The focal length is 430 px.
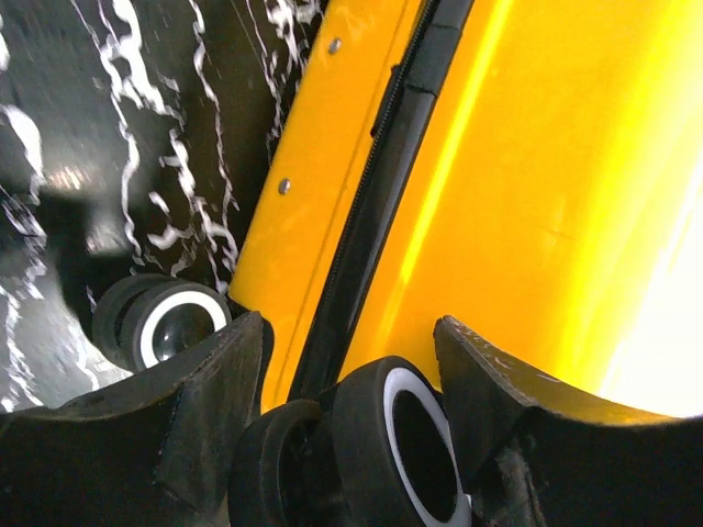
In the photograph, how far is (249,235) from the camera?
0.259m

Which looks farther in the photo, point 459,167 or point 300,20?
point 300,20

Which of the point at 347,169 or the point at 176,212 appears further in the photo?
the point at 176,212

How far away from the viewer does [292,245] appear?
23.1 cm

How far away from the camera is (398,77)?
0.652ft

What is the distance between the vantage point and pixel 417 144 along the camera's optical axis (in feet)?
0.631

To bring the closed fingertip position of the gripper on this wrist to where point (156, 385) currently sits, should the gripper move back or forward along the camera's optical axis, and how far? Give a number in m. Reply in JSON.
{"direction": "back", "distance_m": 0.067}

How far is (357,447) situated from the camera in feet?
0.312

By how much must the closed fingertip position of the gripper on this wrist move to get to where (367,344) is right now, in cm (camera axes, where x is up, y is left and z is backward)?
(-1.5, -0.8, -4.3)

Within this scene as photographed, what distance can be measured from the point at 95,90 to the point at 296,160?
102 mm

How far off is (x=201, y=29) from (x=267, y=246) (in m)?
0.123

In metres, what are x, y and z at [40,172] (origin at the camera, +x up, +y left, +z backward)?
(0.043, 0.143, -0.193)

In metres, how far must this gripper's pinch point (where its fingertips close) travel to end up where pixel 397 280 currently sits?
0.048

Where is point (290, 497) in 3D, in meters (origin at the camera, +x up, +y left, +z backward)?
(-0.054, 0.015, -0.100)

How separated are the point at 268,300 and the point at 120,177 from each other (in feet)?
0.324

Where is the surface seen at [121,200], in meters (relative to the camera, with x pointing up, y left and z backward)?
(0.035, 0.120, -0.221)

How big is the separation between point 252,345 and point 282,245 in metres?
0.112

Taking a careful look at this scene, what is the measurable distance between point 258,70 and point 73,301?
6.59 inches

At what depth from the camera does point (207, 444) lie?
0.092 m

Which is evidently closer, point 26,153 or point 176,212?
point 26,153

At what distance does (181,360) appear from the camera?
9.7cm

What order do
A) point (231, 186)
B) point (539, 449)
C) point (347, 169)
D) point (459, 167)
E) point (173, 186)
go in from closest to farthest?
point (539, 449), point (459, 167), point (347, 169), point (173, 186), point (231, 186)

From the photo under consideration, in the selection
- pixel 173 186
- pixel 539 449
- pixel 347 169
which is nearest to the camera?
pixel 539 449

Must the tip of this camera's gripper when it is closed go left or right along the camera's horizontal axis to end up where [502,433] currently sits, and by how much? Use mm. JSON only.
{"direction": "right", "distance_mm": 31}

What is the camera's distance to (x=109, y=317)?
0.685 ft

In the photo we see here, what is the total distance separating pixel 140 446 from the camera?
0.208 feet
